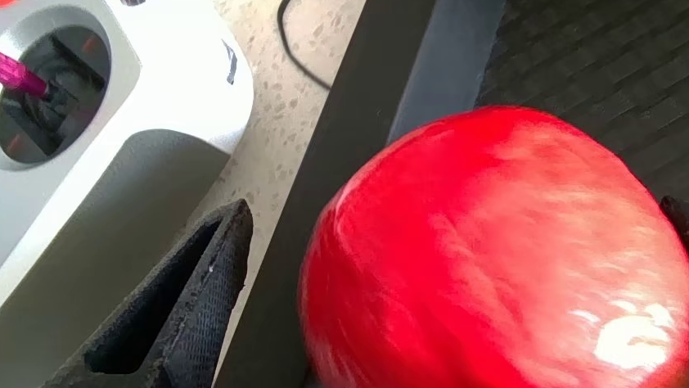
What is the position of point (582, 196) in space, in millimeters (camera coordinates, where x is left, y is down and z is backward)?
(-40, 0, -86)

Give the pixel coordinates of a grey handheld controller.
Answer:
[48,139]

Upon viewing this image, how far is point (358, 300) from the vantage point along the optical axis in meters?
0.09

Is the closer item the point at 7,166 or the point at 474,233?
the point at 474,233

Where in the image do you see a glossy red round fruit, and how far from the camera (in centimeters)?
(499, 304), 8.0 centimeters

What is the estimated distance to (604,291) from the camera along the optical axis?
80 mm

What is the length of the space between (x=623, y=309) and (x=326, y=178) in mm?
92

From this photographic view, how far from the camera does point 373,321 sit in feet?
0.29

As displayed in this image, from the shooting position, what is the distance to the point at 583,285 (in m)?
0.08

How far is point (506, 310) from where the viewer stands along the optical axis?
0.08m

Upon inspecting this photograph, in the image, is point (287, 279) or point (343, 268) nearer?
point (343, 268)

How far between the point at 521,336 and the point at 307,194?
3.47 inches

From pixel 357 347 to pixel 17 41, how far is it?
161 millimetres

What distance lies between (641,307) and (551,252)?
1.7 cm

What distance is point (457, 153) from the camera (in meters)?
0.09

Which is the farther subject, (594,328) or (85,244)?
(85,244)

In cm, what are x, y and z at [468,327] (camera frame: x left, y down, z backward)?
(-1.9, 2.1, -8.0)

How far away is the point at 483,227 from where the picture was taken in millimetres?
85

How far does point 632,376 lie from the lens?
0.08 metres
